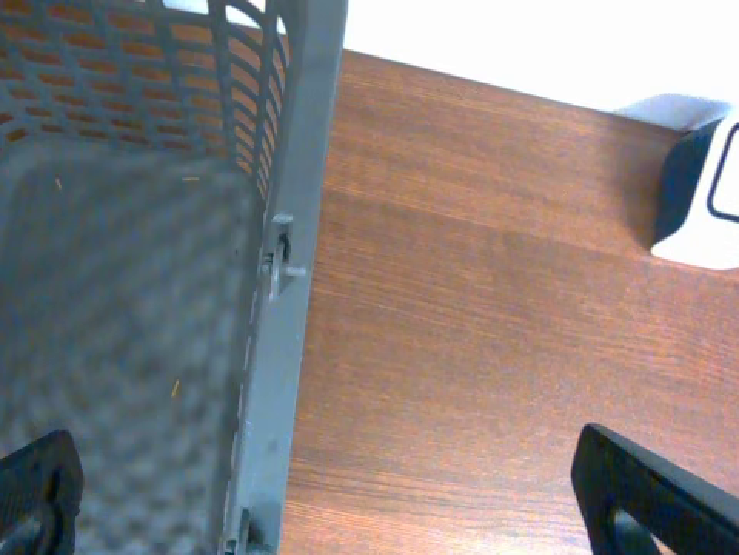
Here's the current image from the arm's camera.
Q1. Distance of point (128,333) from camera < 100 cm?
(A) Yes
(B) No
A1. (A)

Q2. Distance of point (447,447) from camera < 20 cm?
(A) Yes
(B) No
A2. (B)

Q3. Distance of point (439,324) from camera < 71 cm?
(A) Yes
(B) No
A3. (A)

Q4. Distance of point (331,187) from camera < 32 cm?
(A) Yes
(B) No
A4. (B)

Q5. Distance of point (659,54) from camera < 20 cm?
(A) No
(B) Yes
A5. (A)

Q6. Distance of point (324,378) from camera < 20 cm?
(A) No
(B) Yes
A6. (A)

